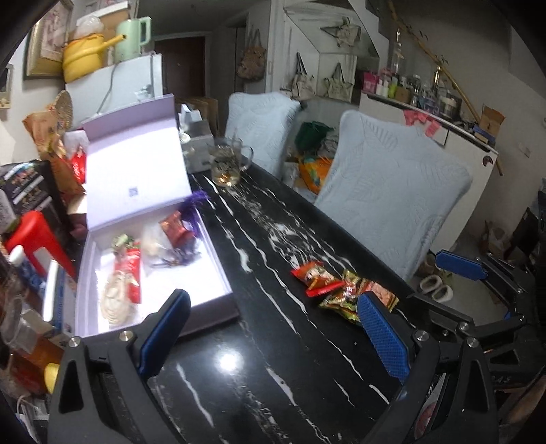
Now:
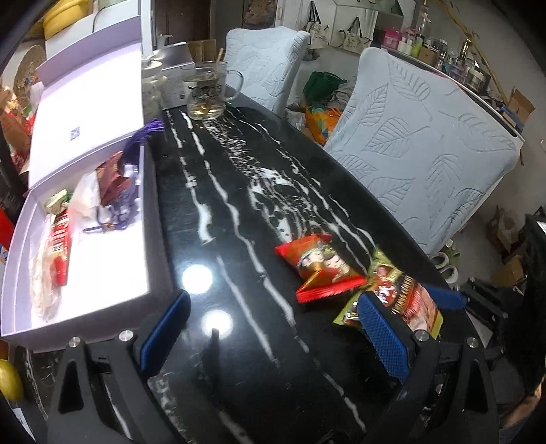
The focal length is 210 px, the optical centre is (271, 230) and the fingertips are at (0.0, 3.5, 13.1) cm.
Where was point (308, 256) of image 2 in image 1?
[310, 272]
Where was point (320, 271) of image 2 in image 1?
[317, 279]
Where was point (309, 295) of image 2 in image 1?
[313, 293]
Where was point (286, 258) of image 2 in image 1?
[297, 276]
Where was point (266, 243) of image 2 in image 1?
[285, 270]
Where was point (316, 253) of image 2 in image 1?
[314, 270]
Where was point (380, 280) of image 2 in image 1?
[347, 284]
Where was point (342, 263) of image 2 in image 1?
[330, 275]
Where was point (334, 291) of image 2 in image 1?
[326, 289]
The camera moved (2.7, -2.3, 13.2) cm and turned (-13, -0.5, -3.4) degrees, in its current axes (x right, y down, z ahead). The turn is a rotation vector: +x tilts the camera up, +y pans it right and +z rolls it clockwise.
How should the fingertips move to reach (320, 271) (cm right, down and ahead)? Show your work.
In image 1: (317, 279)
Lens distortion: small
With the camera's turn undone = (317, 279) rotated by (13, 0.5, 3.4) degrees = (316, 233)
Shift in y = 233 - 271 = -38 px
Pixels from centre = 233 - 230 = 3 px
Depth = (focal length * move down - pixels from centre * move ahead) / shift = (210 * (-2.3) - 3 * 13.2) / (-38) = (-483 - 39.6) / (-38) = -522.6 / (-38) = 13.8 cm
Right of the camera = (x - centre x) * depth / focal length = (320 - 271) * 13.8 / 210 = 3.2 cm
Down from the camera = (y - centre y) * depth / focal length = (271 - 230) * 13.8 / 210 = 2.7 cm
From the fingertips = (right, down, depth) - fingertips = (3.2, 2.7, 13.8) - (0.0, 3.5, 13.1) = (3.2, -0.8, 0.7) cm
Would closing now pinch that exact spot? maybe
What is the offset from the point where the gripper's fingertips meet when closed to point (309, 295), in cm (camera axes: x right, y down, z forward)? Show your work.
In image 1: (313, 293)
Lens distortion: small
With the camera's turn undone = (313, 293) rotated by (13, 0.5, 3.4) degrees = (311, 246)
Shift in y = 246 - 295 = -49 px
Pixels from centre = 246 - 230 = 16 px
Depth = (focal length * move down - pixels from centre * move ahead) / shift = (210 * (-2.3) - 16 * 13.2) / (-49) = (-483 - 211.2) / (-49) = -694.2 / (-49) = 14.2 cm
Right of the camera ~ 2.7 cm
Down from the camera ~ 4.6 cm
From the fingertips = (right, down, depth) - fingertips = (2.7, 4.6, 14.2) - (0.0, 3.5, 13.1) = (2.7, 1.1, 1.1) cm
Would closing now pinch that exact spot? maybe
